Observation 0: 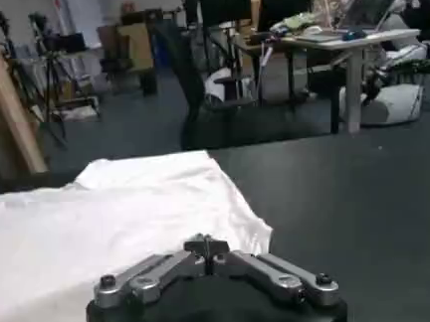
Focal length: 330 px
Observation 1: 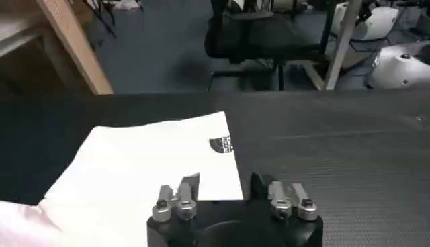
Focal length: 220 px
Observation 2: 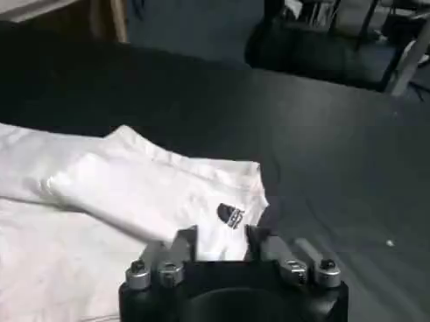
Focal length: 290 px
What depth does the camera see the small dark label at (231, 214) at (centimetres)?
About 27.2 cm
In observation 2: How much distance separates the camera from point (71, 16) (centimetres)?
About 110.4 cm
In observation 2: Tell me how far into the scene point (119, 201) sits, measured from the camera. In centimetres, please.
About 27.5 cm
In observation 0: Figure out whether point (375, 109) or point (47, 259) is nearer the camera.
Point (47, 259)
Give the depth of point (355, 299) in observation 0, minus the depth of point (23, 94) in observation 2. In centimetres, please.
-22.0 cm
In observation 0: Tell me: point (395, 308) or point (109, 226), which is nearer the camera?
Point (395, 308)
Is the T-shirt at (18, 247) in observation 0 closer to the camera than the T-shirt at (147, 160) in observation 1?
No
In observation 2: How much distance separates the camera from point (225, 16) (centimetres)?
About 353.8 cm
